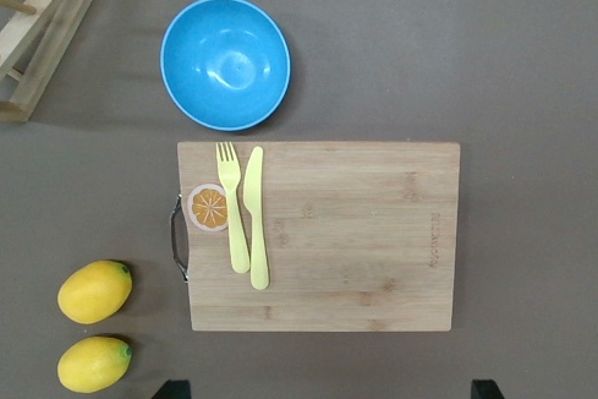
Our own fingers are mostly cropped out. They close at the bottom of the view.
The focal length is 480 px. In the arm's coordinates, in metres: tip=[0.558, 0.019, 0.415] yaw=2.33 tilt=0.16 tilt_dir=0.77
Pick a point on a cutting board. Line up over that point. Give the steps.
Cutting board: at (360, 214)
Going straight down, the gripper lands at: (352, 179)
Error right in the picture ≈ 0.008 m
Error up in the picture ≈ -0.044 m
Picture right, in the arm's axes = (cos(yaw), sin(yaw)) = (cos(2.33), sin(2.33)) = (-0.688, 0.725)
Picture up, in the arm's axes = (-sin(yaw), cos(yaw)) = (-0.725, -0.688)
Move = error right × picture right + error up × picture up = 0.008 × (-0.688, 0.725) + (-0.044) × (-0.725, -0.688) = (0.026, 0.036) m
Goal = tip + move = (0.558, 0.019) + (0.026, 0.036) = (0.584, 0.055) m
Distance to move = √(0.026² + 0.036²) = 0.044 m
Lined up already (within 0.02 m)? 0.044 ≥ 0.02, so no
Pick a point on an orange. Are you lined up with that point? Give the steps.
Orange: at (207, 206)
Going straight down, the gripper lands at: (352, 179)
Error right in the picture ≈ -0.173 m
Error up in the picture ≈ -0.029 m
Picture right, in the arm's axes = (cos(yaw), sin(yaw)) = (cos(2.33), sin(2.33)) = (-0.688, 0.725)
Picture up, in the arm's axes = (-sin(yaw), cos(yaw)) = (-0.725, -0.688)
Move = error right × picture right + error up × picture up = -0.173 × (-0.688, 0.725) + (-0.029) × (-0.725, -0.688) = (0.140, -0.105) m
Goal = tip + move = (0.558, 0.019) + (0.140, -0.105) = (0.698, -0.086) m
Distance to move = √(0.140² + (-0.105)²) = 0.175 m
Lined up (within 0.02 m)? 0.175 ≥ 0.02, so no
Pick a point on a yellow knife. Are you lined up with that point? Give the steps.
Yellow knife: at (253, 175)
Going straight down, the gripper lands at: (352, 179)
Error right in the picture ≈ -0.115 m
Error up in the picture ≈ 0.006 m
Picture right, in the arm's axes = (cos(yaw), sin(yaw)) = (cos(2.33), sin(2.33)) = (-0.688, 0.725)
Picture up, in the arm's axes = (-sin(yaw), cos(yaw)) = (-0.725, -0.688)
Move = error right × picture right + error up × picture up = -0.115 × (-0.688, 0.725) + 0.006 × (-0.725, -0.688) = (0.075, -0.088) m
Goal = tip + move = (0.558, 0.019) + (0.075, -0.088) = (0.633, -0.069) m
Distance to move = √(0.075² + (-0.088)²) = 0.116 m
Lined up (within 0.02 m)? 0.116 ≥ 0.02, so no
